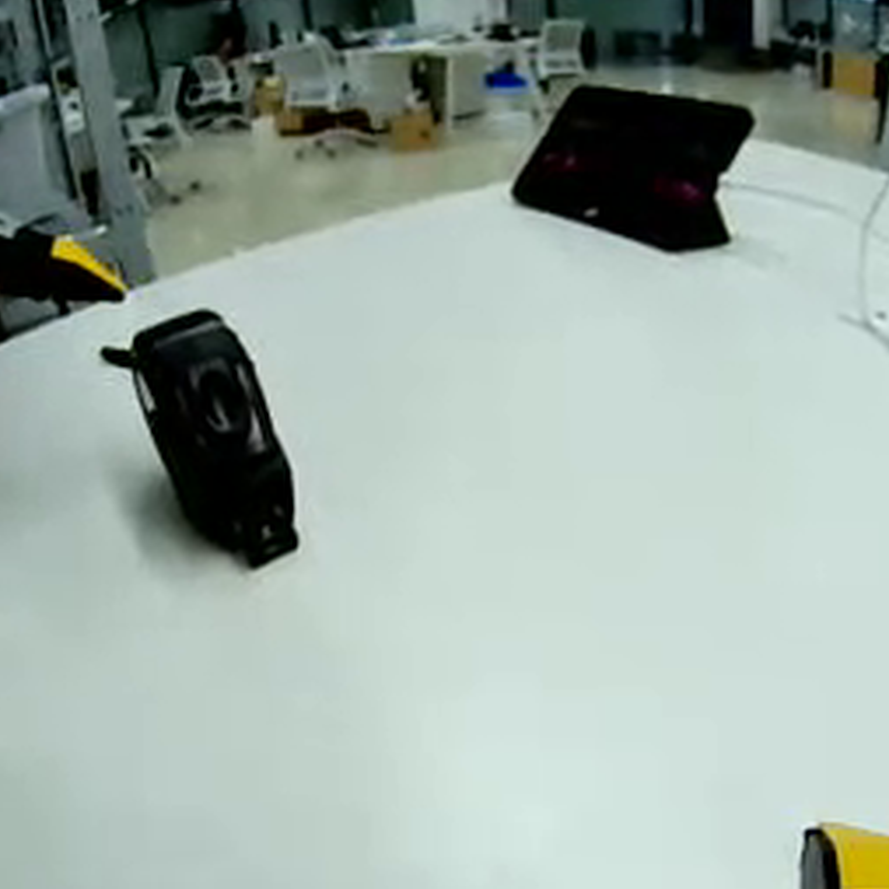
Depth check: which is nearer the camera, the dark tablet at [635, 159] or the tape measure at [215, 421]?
tape measure

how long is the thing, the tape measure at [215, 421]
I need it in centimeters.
10.7

